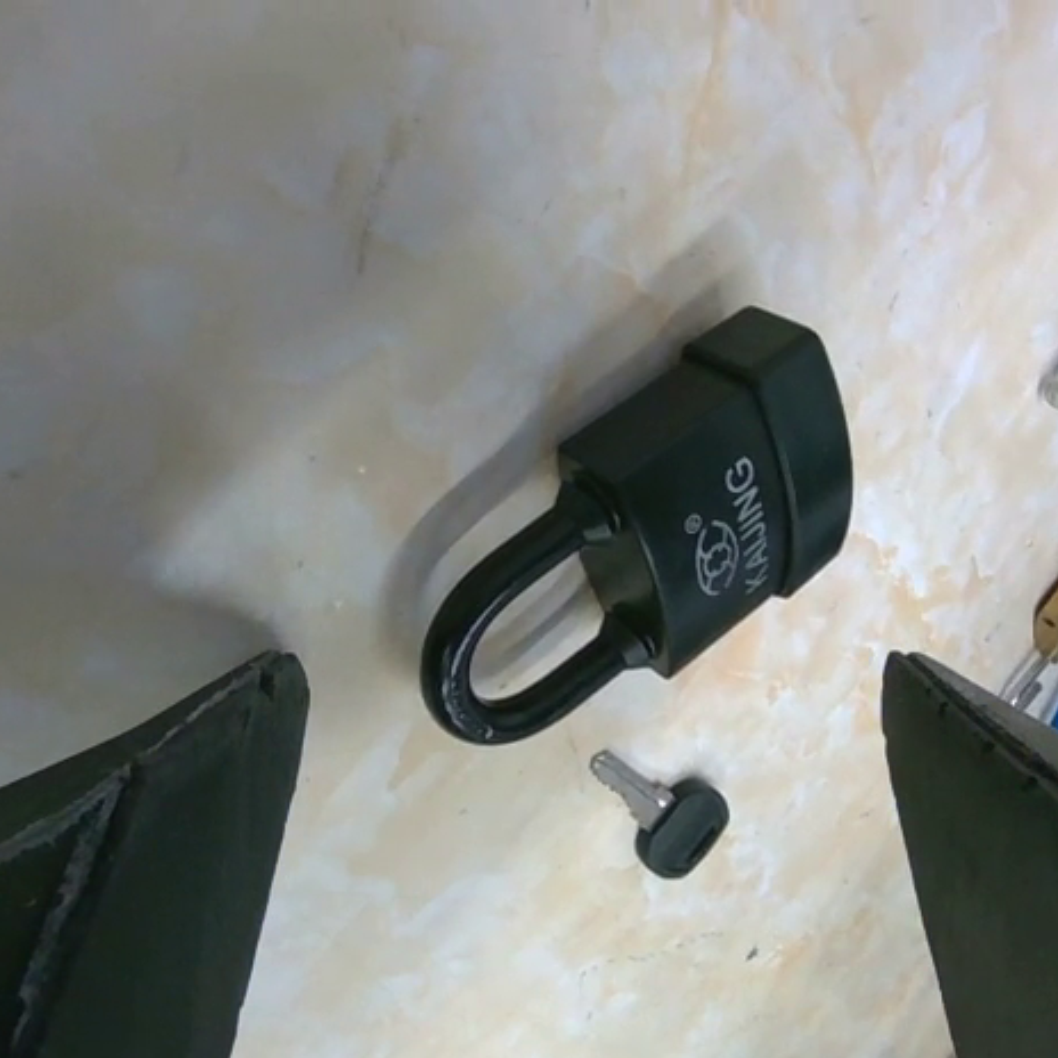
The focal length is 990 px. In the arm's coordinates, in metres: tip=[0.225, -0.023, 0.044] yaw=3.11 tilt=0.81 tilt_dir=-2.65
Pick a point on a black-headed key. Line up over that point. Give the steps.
Black-headed key: at (680, 810)
Where the gripper would land: (459, 586)
Offset right in the picture ≈ 0.060 m
Offset up in the picture ≈ -0.089 m
Picture right, in the arm's axes = (cos(yaw), sin(yaw)) = (cos(3.11), sin(3.11)) = (-1.000, 0.032)
Picture up, in the arm's axes = (-sin(yaw), cos(yaw)) = (-0.032, -1.000)
Move = offset right · picture right + offset up · picture up = 0.060 · (-1.000, 0.032) + (-0.089) · (-0.032, -1.000) = (-0.057, 0.091) m
Target = tip + move = (0.225, -0.023) + (-0.057, 0.091) = (0.168, 0.068) m
Length of the move = √((-0.057)² + 0.091²) = 0.107 m
Lined up already (within 0.02 m)? 0.107 ≥ 0.02, so no
